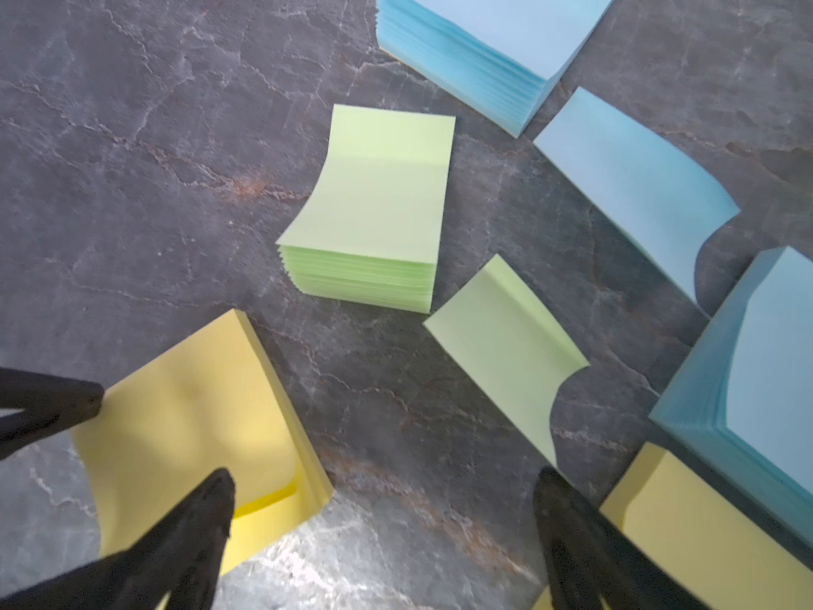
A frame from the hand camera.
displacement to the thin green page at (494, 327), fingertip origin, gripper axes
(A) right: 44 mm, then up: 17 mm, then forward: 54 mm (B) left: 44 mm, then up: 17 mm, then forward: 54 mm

A

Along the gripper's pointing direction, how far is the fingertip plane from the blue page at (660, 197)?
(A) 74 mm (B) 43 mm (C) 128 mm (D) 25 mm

A

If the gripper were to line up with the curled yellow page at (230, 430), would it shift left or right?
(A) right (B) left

B

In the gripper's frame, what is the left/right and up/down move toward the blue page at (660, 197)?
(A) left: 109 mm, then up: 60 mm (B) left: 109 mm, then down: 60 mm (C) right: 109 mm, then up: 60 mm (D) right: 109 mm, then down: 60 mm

C

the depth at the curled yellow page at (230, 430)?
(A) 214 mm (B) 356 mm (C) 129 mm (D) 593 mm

C

